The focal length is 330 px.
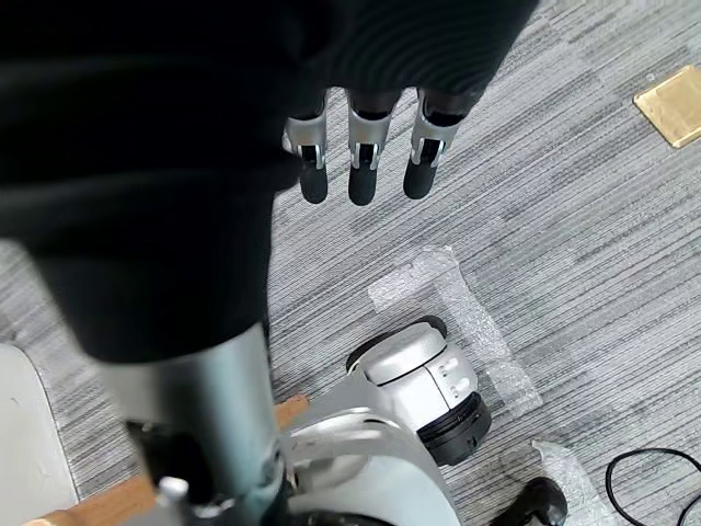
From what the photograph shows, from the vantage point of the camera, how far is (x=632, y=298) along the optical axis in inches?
21.20

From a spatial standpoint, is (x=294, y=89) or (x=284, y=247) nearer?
(x=294, y=89)

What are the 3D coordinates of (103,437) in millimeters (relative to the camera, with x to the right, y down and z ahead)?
(-505, 343, 698)

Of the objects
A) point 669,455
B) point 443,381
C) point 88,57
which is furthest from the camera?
point 669,455

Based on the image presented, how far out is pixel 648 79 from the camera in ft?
1.904

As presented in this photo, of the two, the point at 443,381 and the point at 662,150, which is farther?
the point at 662,150

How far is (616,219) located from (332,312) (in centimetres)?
52.0

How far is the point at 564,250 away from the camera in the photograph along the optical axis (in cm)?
57.2

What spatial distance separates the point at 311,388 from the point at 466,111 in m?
0.602

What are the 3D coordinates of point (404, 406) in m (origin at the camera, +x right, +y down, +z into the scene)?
(0.053, 0.109, 0.276)

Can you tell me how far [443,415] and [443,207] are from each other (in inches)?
17.36

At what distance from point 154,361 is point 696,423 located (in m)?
0.752

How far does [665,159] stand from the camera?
0.556 m

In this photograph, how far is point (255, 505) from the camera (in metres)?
0.109

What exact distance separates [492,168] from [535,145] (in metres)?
0.084

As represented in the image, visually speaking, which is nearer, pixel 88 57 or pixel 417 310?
pixel 88 57

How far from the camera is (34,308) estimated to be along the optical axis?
2.591 feet

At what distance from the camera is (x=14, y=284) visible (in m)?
0.816

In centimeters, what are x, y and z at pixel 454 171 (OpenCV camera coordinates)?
(21.5, -20.0, 63.5)

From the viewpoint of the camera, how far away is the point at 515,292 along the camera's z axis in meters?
0.579

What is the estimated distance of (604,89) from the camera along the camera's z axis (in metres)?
0.596

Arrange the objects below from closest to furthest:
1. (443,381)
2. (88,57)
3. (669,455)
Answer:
(88,57), (443,381), (669,455)

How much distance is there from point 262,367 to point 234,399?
0.012m
